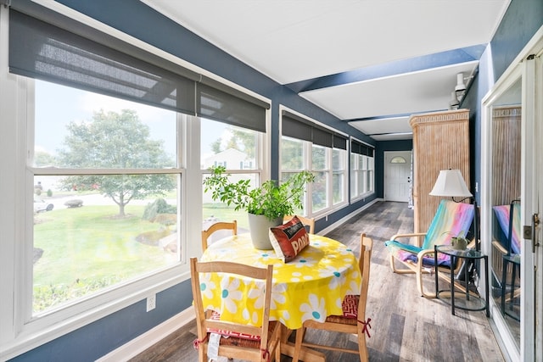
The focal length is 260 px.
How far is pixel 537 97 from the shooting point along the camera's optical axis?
4.91ft

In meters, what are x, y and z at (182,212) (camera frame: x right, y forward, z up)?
(-0.79, 2.30, -0.28)

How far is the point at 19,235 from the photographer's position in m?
1.36

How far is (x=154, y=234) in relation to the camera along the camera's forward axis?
213cm

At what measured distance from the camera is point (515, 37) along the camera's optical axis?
5.78 feet

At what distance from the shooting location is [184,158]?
2293mm

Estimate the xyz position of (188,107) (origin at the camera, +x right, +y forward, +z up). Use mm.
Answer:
(-706, 2219, 630)

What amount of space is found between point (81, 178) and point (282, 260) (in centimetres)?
137

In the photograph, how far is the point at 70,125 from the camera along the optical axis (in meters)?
1.59

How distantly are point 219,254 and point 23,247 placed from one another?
104 centimetres

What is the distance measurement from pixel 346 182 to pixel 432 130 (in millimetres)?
3312

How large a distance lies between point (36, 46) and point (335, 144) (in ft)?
17.2

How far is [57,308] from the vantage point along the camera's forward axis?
1522 mm

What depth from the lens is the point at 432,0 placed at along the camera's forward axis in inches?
75.1

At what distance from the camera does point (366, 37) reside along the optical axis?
242 cm

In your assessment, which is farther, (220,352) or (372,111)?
(372,111)

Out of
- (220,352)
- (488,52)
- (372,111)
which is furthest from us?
(372,111)

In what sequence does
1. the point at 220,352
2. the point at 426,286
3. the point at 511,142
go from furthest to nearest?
the point at 426,286 → the point at 511,142 → the point at 220,352

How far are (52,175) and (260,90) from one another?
7.66ft

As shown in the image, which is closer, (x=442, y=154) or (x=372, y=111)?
(x=442, y=154)

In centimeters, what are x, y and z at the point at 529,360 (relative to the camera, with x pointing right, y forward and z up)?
(152, 153, -106)

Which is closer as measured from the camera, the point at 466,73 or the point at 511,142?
the point at 511,142

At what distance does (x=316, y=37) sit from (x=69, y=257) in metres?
2.59
